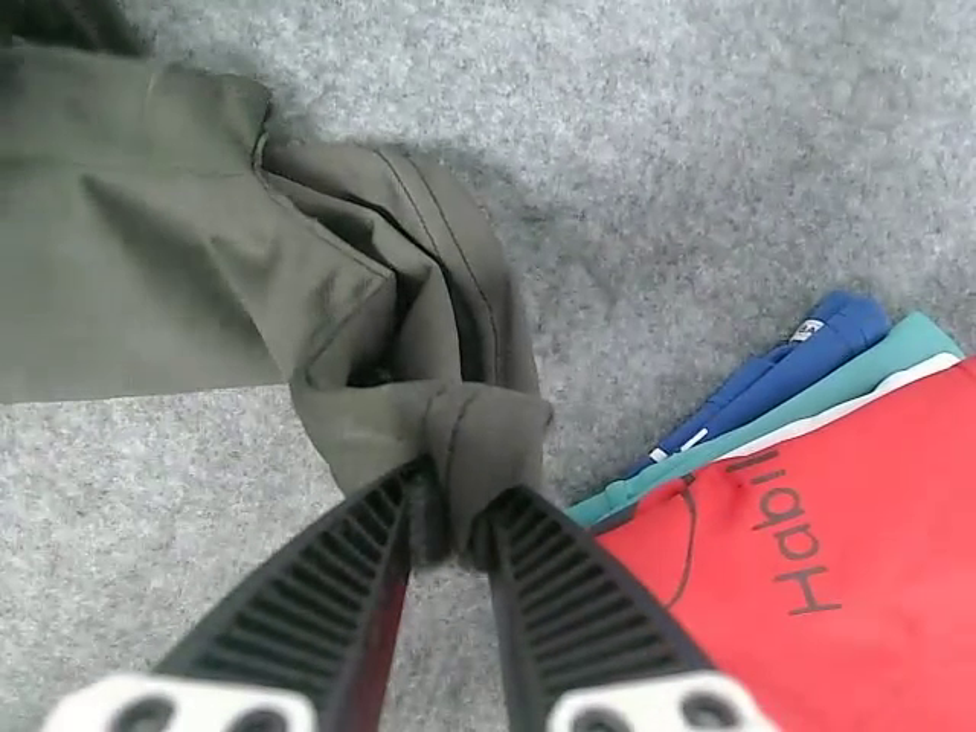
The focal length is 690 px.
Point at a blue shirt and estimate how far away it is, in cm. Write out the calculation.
Location: (793, 374)
Edge pixels: (648, 455), (877, 302)
Size in pixels = sqrt((877 - 648)**2 + (455 - 302)**2) = 275 px
True size ~ 10.1 cm
Depth = focal length * true size / size in pixels = 690 * 10.1 / 275 = 25.3 cm
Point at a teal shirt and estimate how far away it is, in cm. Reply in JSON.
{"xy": [900, 343], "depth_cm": 25.3}
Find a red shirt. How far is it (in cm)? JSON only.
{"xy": [854, 612], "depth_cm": 22.3}
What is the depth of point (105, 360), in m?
0.25
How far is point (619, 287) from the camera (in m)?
0.27
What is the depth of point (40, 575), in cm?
25.9
